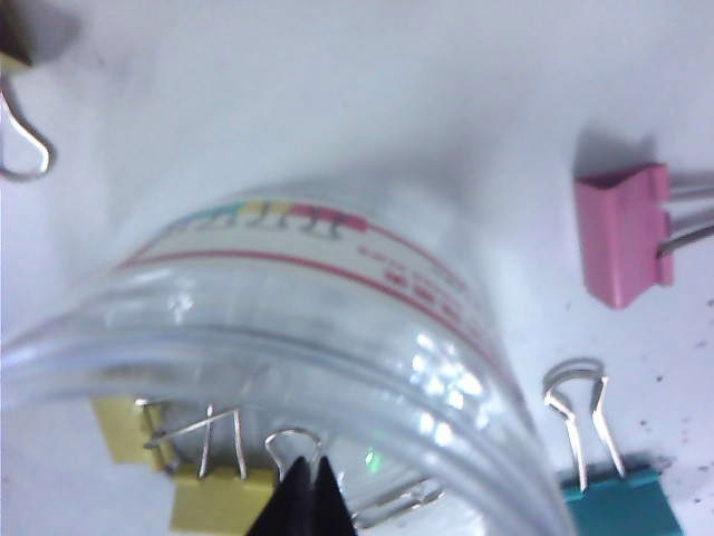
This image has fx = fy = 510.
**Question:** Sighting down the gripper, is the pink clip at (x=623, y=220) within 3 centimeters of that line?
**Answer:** no

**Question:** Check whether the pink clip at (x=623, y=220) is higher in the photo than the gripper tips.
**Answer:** yes

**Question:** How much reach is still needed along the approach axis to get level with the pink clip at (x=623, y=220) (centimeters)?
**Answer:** 2.6 centimeters

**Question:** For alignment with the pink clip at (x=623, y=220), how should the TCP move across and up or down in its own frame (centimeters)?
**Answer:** 5.8 centimeters right; 3.9 centimeters up

